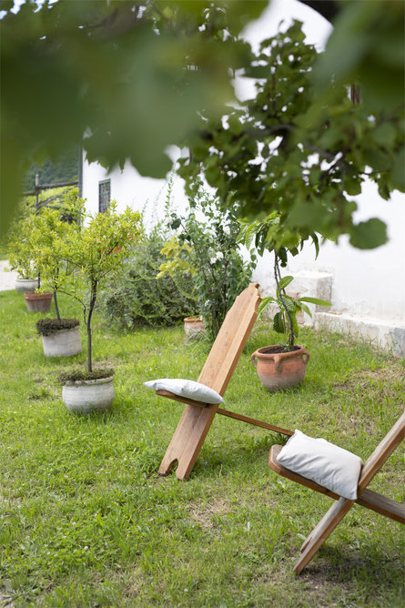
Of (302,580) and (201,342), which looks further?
(201,342)

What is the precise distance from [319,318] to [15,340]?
426 centimetres

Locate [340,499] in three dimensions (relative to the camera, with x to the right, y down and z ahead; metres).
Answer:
(0.58, 0.83, 2.31)

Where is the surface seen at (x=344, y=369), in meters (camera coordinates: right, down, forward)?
(1.28, 0.59, 4.94)

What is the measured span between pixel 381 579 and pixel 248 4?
245 cm

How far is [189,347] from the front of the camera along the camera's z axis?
6488 mm

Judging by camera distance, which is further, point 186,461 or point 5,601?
point 186,461

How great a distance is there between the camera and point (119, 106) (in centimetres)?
57

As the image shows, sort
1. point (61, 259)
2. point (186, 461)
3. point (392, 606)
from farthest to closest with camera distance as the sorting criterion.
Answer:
point (61, 259) > point (186, 461) > point (392, 606)

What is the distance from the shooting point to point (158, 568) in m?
2.54

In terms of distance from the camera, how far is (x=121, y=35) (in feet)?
2.22

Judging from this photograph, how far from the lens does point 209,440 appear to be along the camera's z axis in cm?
392

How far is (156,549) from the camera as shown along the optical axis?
2695 millimetres

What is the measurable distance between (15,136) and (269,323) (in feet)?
20.9

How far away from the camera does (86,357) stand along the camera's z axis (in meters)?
6.63

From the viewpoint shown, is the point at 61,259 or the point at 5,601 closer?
the point at 5,601

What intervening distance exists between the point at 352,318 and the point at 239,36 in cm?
548

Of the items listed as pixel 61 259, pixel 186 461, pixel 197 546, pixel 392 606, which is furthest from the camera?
pixel 61 259

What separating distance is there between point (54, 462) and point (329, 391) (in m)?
2.26

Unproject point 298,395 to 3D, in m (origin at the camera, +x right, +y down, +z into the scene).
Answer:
(0.80, 0.77, 4.58)

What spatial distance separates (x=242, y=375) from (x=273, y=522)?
2.47m

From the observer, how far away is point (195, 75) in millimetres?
596

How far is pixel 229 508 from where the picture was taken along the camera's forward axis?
3.07 m
